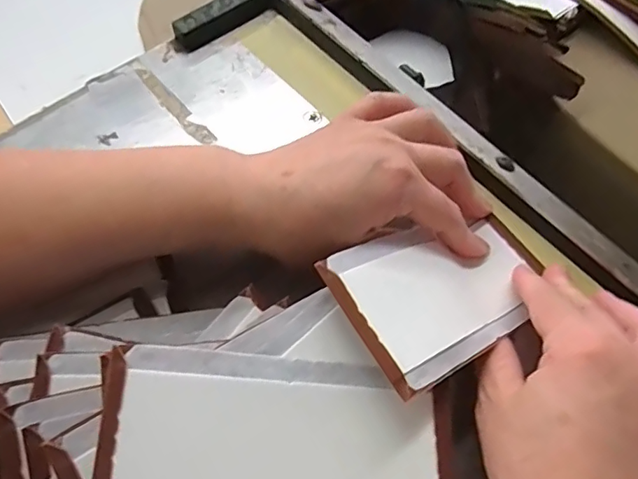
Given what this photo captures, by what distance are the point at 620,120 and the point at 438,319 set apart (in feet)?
1.428

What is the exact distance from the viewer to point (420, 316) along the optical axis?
0.249 m

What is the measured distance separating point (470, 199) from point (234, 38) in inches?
7.90

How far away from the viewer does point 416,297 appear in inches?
10.02

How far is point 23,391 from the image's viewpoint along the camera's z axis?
0.233 metres

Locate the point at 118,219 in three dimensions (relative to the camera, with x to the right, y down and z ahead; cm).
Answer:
(-9.1, -0.9, 23.7)

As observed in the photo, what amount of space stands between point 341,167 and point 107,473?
0.543 feet

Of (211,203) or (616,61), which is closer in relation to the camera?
(211,203)

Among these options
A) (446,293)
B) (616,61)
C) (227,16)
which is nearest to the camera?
(446,293)

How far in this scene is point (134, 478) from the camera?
20.5cm

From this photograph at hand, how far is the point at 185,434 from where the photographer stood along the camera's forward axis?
0.214 m

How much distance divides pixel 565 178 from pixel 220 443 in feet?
1.538

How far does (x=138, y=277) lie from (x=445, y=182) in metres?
0.174

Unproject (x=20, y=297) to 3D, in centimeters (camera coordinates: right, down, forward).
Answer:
(-14.7, 2.9, 25.5)

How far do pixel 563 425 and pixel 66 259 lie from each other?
0.226m

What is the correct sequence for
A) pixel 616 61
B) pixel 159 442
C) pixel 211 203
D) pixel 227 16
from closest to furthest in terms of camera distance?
pixel 159 442 → pixel 211 203 → pixel 227 16 → pixel 616 61

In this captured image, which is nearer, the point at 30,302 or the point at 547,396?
the point at 547,396

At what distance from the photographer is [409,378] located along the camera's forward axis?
8.89 inches

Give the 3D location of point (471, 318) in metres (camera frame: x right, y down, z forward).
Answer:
(0.075, 0.039, 0.266)

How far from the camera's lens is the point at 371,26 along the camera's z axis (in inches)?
21.53

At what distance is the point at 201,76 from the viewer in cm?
35.8

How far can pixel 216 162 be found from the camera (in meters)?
0.248
